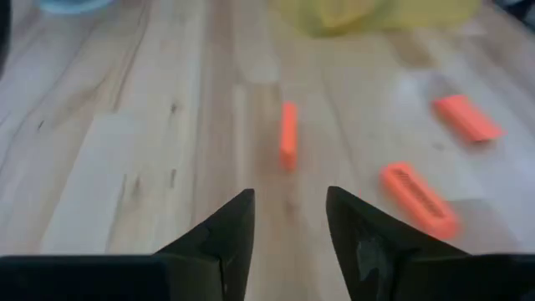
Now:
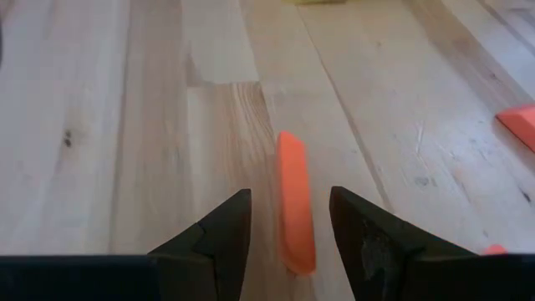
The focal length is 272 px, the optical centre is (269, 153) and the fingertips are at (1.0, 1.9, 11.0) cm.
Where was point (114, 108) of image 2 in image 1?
[196, 94]
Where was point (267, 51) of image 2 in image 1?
[285, 65]
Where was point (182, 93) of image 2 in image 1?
[234, 87]
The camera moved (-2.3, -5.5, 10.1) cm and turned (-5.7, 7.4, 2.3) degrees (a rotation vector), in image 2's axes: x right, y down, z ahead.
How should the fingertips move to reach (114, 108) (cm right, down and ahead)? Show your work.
Match in image 1: (196, 94)
Lens distortion: small
With the camera's turn undone = (196, 94) rotated by (5.7, -7.4, -2.3) degrees = (151, 65)
Shift in y = 65 - 108 = -43 px
Pixels from centre = 65 - 153 = -88 px
Depth = (focal length * move down - pixels from centre * move ahead) / shift = (272 * (-5.5) - (-88) * 10.1) / (-43) = (-1496 - (-888.8)) / (-43) = -607.2 / (-43) = 14.1 cm
Right of the camera = (x - centre x) * depth / focal length = (114 - 269) * 14.1 / 272 = -8.0 cm
Down from the camera = (y - centre y) * depth / focal length = (108 - 153) * 14.1 / 272 = -2.3 cm
Offset = (right, down, depth) - fingertips = (-8.0, -2.3, 14.1) - (1.0, 1.9, 11.0) = (-9.0, -4.2, 3.1) cm
Between the fingers? no
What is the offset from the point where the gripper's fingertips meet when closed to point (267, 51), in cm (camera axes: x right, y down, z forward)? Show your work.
Match in image 1: (285, 65)
Lens distortion: small
With the camera's turn undone = (285, 65) rotated by (5.7, -7.4, -2.3) degrees = (245, 34)
Shift in x = 245 - 267 = -22 px
Pixels from centre = 245 - 269 = -24 px
Depth = (focal length * move right - pixels from centre * move ahead) / shift = (272 * (-2.3) - (-24) * 10.1) / (-22) = (-625.6 - (-242.4)) / (-22) = -383.2 / (-22) = 17.4 cm
Right of the camera = (x - centre x) * depth / focal length = (267 - 269) * 17.4 / 272 = -0.1 cm
Down from the camera = (y - centre y) * depth / focal length = (51 - 153) * 17.4 / 272 = -6.5 cm
Offset = (right, down, depth) - fingertips = (-0.1, -6.5, 17.4) - (1.0, 1.9, 11.0) = (-1.1, -8.4, 6.4) cm
Between the fingers? no
